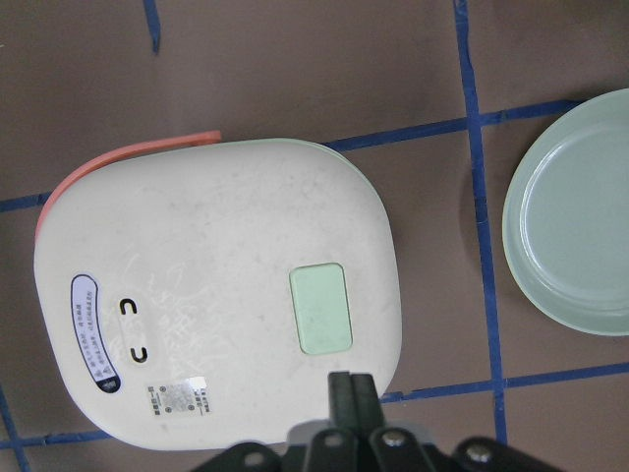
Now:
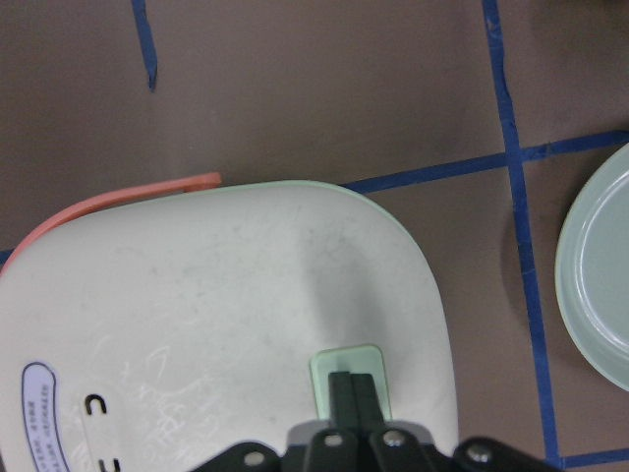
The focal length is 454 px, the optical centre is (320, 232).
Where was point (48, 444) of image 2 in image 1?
[92, 337]
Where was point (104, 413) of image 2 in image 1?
[135, 313]
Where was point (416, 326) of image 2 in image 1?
[369, 250]
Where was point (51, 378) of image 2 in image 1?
[94, 286]
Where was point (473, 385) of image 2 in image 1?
[432, 317]
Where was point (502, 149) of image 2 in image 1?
[464, 115]
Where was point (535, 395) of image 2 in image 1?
[484, 326]
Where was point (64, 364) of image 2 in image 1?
[103, 275]
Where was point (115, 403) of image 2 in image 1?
[143, 305]
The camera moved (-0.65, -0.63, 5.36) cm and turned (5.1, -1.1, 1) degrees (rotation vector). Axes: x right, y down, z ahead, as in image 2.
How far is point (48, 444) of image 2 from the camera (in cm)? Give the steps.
Same point in image 1: (92, 337)
Lens distortion: small
Corrected for the turn = (92, 337) rotated by (-5.1, 1.1, -1) degrees = (99, 383)
Shift in y = 383 - 444 = -61 px
Pixels from centre = 383 - 232 = 151 px
Depth = (focal length * move down - pixels from centre * move ahead) / shift = (454 * (-0.63) - 151 * 5.36) / (-61) = (-286.02 - 809.36) / (-61) = -1095.38 / (-61) = 18.0 cm
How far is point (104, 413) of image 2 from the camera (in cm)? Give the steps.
Same point in image 1: (135, 313)
Lens distortion: small
Corrected for the turn = (135, 313) rotated by (-5.1, 1.1, -1) degrees = (143, 358)
Shift in y = 358 - 413 = -55 px
Pixels from centre = 358 - 232 = 126 px
Depth = (focal length * move down - pixels from centre * move ahead) / shift = (454 * (-0.63) - 126 * 5.36) / (-55) = (-286.02 - 675.36) / (-55) = -961.38 / (-55) = 17.5 cm
